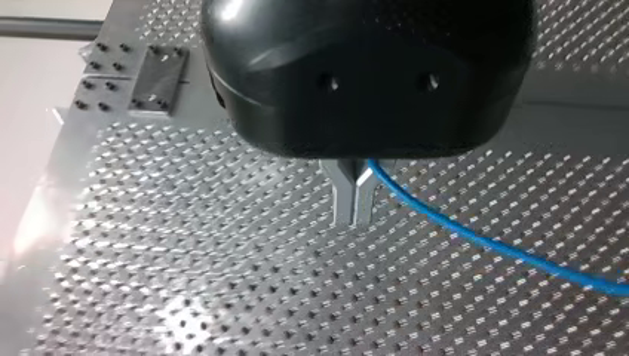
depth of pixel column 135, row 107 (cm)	52.6
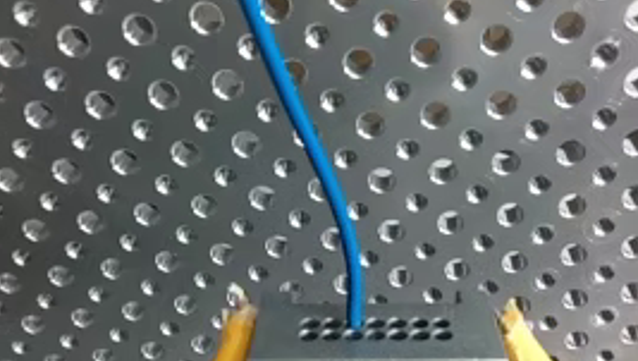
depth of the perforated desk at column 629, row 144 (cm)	22.3
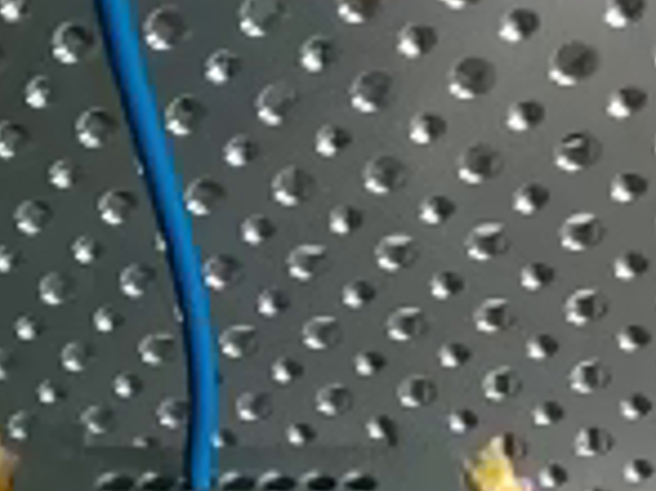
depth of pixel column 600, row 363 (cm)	32.0
